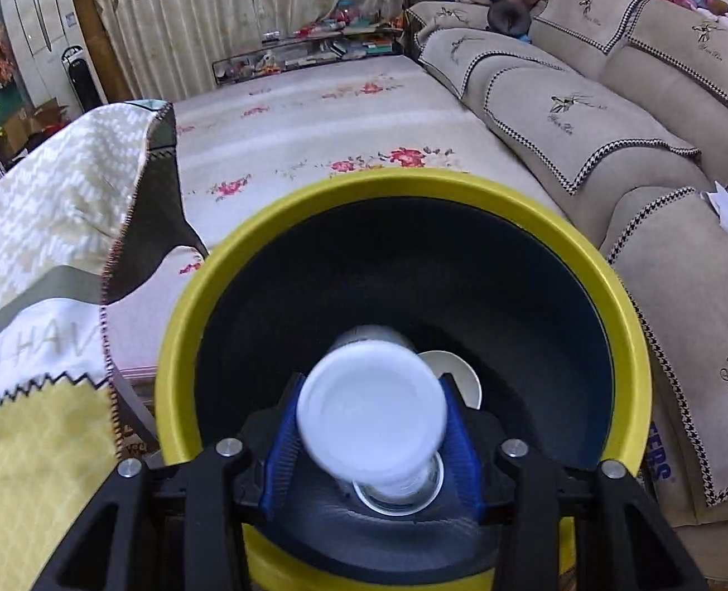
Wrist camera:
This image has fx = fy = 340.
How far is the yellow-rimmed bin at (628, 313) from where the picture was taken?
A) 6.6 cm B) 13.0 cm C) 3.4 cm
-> B) 13.0 cm
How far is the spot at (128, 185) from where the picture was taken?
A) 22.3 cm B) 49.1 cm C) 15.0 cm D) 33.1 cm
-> A) 22.3 cm
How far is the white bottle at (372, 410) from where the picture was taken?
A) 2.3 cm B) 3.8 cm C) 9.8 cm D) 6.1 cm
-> C) 9.8 cm
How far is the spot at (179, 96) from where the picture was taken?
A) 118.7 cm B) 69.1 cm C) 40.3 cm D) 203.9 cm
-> D) 203.9 cm
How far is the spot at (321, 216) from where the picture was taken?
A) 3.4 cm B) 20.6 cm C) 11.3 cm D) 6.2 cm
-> B) 20.6 cm
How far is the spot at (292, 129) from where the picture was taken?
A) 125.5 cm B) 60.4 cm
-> A) 125.5 cm
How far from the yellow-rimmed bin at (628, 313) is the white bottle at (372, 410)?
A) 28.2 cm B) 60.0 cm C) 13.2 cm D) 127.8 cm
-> C) 13.2 cm
